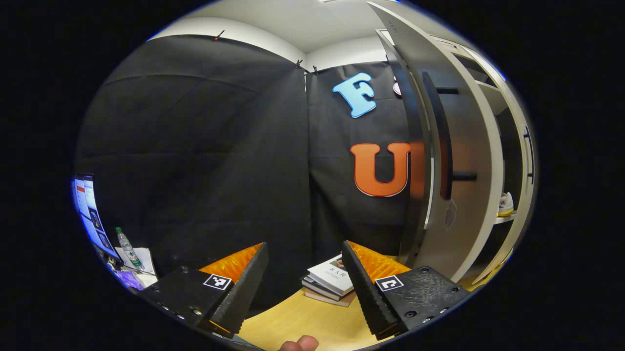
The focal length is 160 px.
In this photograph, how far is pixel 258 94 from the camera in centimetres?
77.5

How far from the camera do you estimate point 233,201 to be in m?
0.688

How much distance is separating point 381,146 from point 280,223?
79.3 cm

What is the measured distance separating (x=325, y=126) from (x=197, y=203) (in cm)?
93.8

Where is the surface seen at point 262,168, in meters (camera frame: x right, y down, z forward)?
(-0.264, -0.054, 0.815)

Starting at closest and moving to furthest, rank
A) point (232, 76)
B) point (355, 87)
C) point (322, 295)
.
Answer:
point (322, 295) < point (232, 76) < point (355, 87)

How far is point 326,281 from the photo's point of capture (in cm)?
42.5

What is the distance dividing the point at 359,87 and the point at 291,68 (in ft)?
1.861

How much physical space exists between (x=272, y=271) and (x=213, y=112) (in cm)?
108.8

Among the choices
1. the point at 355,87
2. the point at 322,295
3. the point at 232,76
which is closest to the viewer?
the point at 322,295

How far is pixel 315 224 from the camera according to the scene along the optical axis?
1086 millimetres

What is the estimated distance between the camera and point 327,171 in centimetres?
102.2

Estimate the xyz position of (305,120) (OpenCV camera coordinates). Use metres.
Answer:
(-0.041, -0.463, 1.047)

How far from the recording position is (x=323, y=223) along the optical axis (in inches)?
41.27

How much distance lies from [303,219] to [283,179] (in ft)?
1.142

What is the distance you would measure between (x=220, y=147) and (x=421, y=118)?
0.803 m

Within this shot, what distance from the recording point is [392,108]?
0.766 meters

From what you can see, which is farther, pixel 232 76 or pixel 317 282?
pixel 232 76

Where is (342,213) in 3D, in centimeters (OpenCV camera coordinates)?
(20.1, 27.0, 97.6)

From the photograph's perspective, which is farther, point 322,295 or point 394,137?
point 394,137

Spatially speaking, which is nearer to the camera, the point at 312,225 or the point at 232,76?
the point at 232,76

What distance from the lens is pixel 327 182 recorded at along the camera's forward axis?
40.38 inches

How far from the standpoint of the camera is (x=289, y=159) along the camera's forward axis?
94.8cm
